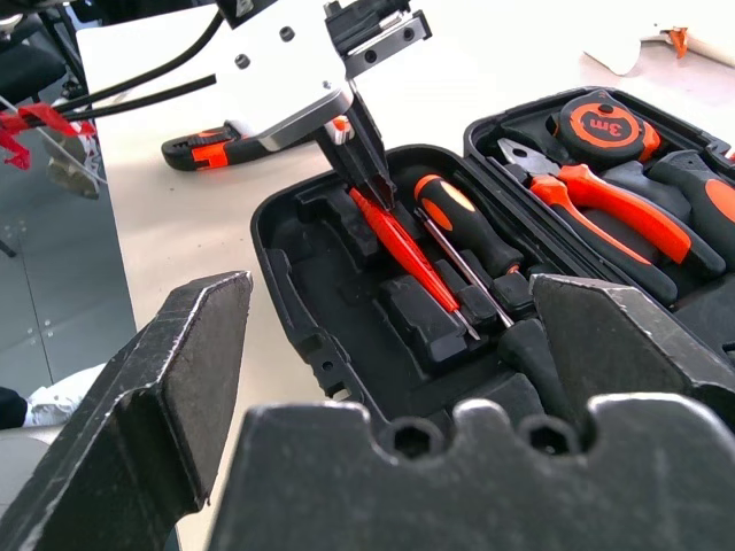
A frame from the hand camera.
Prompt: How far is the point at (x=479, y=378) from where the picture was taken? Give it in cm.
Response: 21.2

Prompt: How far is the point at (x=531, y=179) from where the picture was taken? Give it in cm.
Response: 27.8

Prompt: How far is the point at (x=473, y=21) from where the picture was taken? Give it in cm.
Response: 43.3

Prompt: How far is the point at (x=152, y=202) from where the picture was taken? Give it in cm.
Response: 31.0

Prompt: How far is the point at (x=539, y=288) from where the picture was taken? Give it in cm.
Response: 10.0

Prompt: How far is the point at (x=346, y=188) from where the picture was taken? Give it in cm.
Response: 27.1

